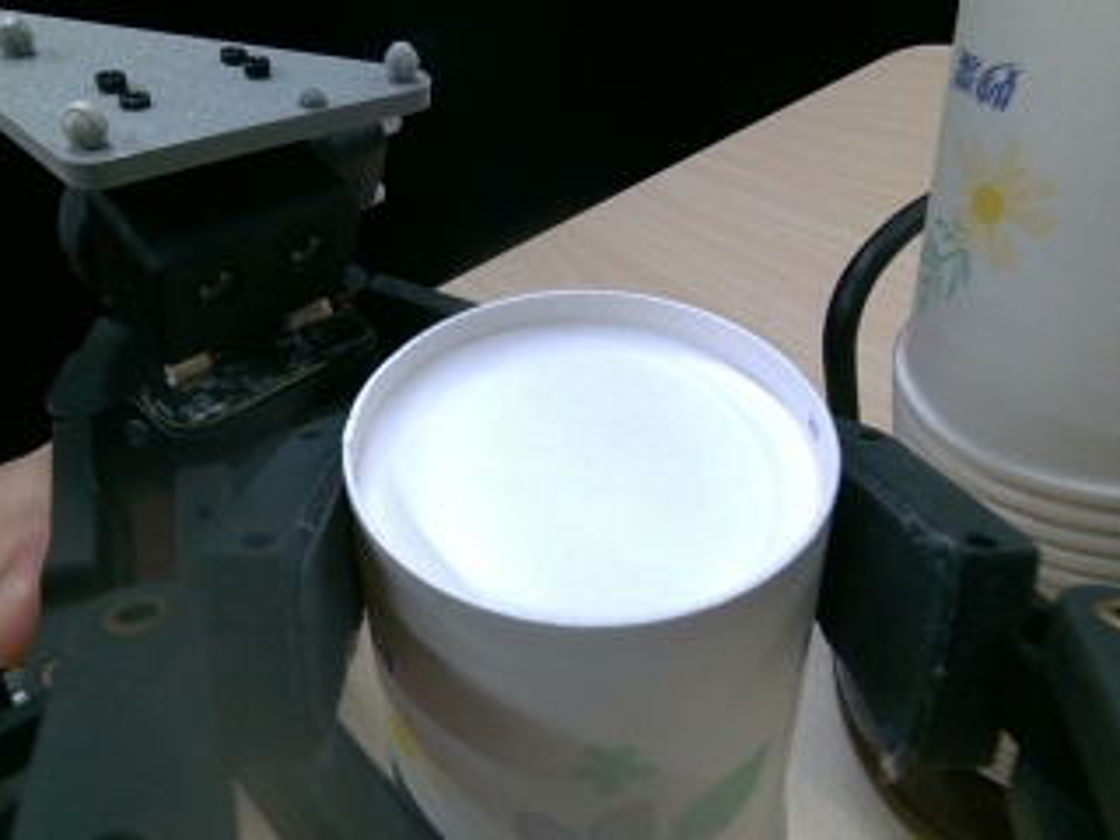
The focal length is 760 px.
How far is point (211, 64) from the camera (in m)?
0.140
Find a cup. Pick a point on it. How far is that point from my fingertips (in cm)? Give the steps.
Where the fingertips would meet: pixel (572, 463), depth ≈ 11.2 cm
Cup: pixel (593, 446), depth ≈ 8.5 cm
Forward = object depth - fingertip depth = 8.5 - 11.2 = -2.7 cm
Right of the fingertips ≈ 0.0 cm
Down from the fingertips ≈ -0.3 cm
Total distance = √(forward² + right² + down²) = √((-2.7)² + 0.0² + (-0.3)²) = 2.7 cm
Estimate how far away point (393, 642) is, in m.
0.082
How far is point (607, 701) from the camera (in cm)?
7.2
